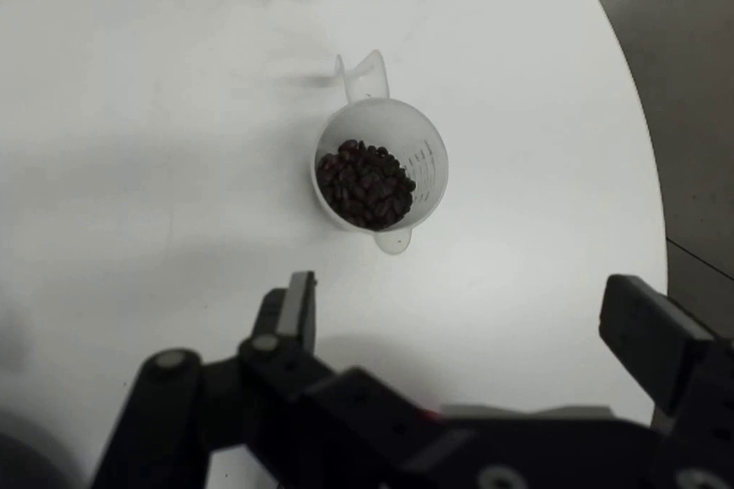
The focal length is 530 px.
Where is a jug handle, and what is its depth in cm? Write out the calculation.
Position in the image: (365, 79)
Endpoints: (342, 79), (385, 73)
Span in the image = sqrt((385 - 342)^2 + (79 - 73)^2) = 43 px
Real span: about 3.4 cm
Depth = focal length * real span / span in the image = 530 * 3.4 / 43 = 41.9 cm
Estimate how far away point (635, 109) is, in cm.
44.2
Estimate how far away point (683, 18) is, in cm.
139.8
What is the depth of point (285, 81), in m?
0.401
